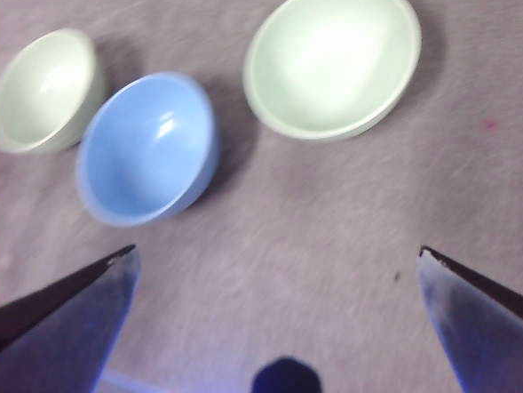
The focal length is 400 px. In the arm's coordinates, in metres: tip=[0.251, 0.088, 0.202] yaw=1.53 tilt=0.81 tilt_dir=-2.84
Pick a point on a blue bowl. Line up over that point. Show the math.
Blue bowl: pixel (146, 148)
Going straight down, the gripper lands at: (361, 302)
Gap right in the picture ≈ -0.206 m
Gap up in the picture ≈ 0.153 m
Picture right, in the arm's axes = (cos(yaw), sin(yaw)) = (cos(1.53), sin(1.53)) = (0.041, 0.999)
Picture up, in the arm's axes = (-sin(yaw), cos(yaw)) = (-0.999, 0.041)
Move = gap right × picture right + gap up × picture up = -0.206 × (0.041, 0.999) + 0.153 × (-0.999, 0.041) = (-0.161, -0.200) m
New position = tip + move = (0.251, 0.088) + (-0.161, -0.200) = (0.090, -0.112) m
Distance to move = √((-0.161)² + (-0.200)²) = 0.257 m
Lined up to begin with (within 0.02 m)? 0.257 ≥ 0.02, so no
